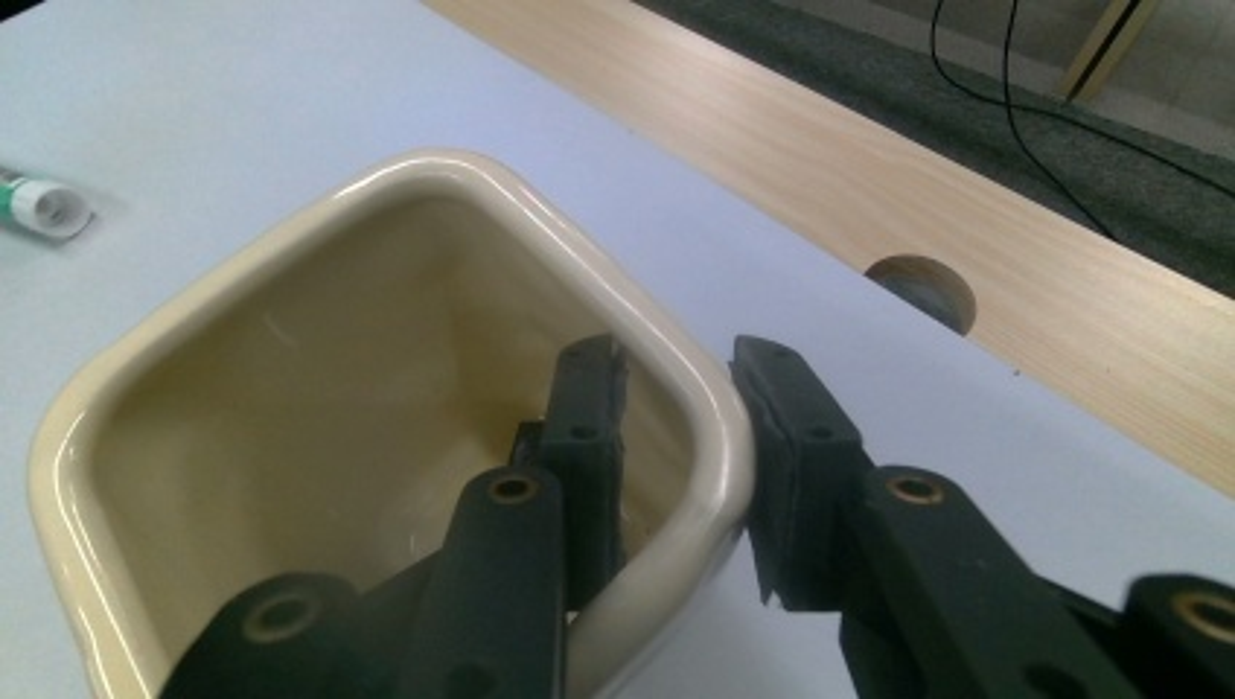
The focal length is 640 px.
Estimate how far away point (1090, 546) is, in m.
0.203
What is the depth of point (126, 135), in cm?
34.4
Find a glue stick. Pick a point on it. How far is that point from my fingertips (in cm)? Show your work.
Where the fingertips would meet: at (666, 385), depth ~ 11.2 cm
Glue stick: at (45, 208), depth ~ 29.6 cm
Ahead = object depth - fingertip depth = 29.6 - 11.2 = 18.4 cm
Right of the fingertips ~ -27.7 cm
Down from the fingertips ~ -7.3 cm
Straight-line distance = sqrt(ahead**2 + right**2 + down**2) = sqrt(18.4**2 + (-27.7)**2 + (-7.3)**2) = 34.0 cm
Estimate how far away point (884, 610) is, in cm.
6.2
